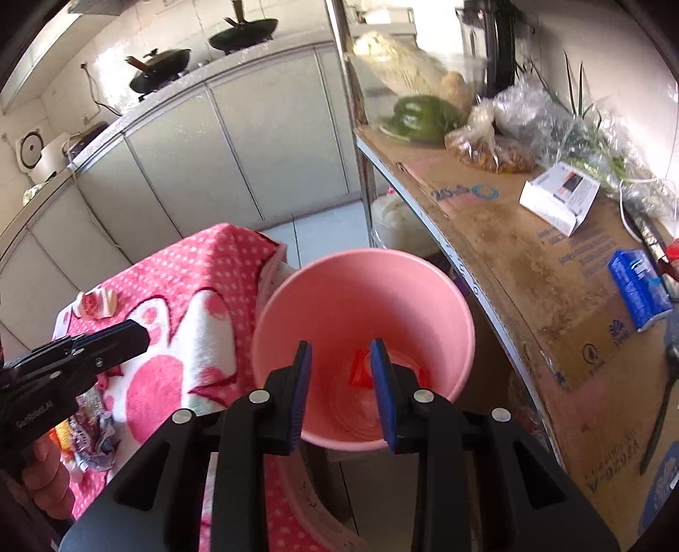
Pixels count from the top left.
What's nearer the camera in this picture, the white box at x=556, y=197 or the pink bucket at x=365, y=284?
Pretty sure it's the white box.

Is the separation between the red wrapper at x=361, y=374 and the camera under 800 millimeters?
yes

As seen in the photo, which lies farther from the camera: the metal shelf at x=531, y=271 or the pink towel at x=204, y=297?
The pink towel sits farther back.

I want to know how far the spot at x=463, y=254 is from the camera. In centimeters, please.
Approximately 21 centimeters.

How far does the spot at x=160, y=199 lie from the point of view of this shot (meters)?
About 0.89 meters from the camera.

